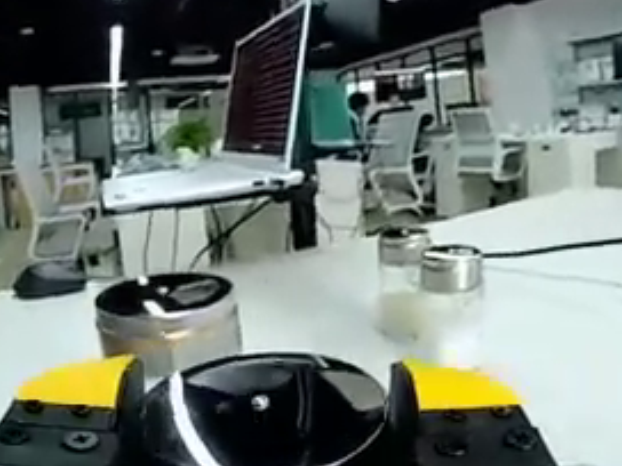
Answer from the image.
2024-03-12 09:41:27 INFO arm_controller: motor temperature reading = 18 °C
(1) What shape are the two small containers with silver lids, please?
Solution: Cylindrical
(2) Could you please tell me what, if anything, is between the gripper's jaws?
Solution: A shiny, black, rounded object is between the gripper's jaws.
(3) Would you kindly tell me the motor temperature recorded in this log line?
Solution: The recorded motor temperature is 18 °C.
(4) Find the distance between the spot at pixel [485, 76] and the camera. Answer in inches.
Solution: 204.9 in
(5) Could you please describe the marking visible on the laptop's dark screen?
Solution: Rows of reddish lines
